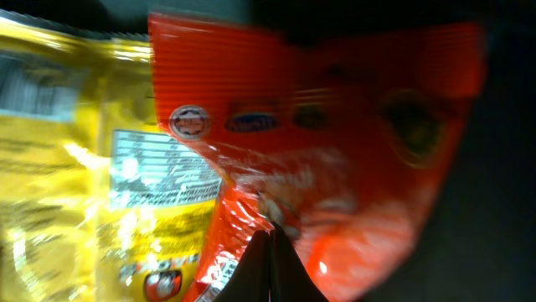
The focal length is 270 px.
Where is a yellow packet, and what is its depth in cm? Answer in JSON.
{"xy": [161, 181], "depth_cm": 10.0}
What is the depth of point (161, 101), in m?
0.094
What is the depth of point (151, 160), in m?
0.095
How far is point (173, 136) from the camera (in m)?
0.097
